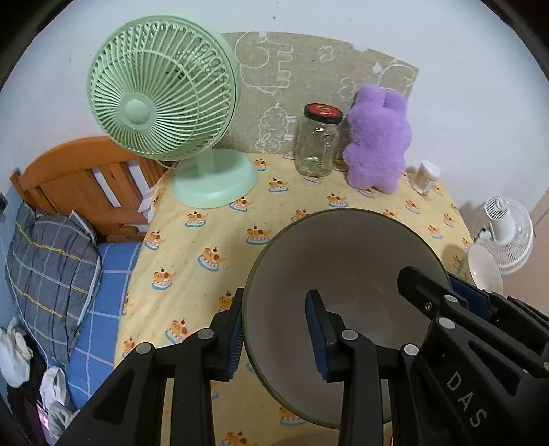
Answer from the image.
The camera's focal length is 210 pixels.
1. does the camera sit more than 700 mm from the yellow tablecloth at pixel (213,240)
no
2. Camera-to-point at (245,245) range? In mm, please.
roughly 318 mm
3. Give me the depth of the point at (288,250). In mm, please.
roughly 116 mm
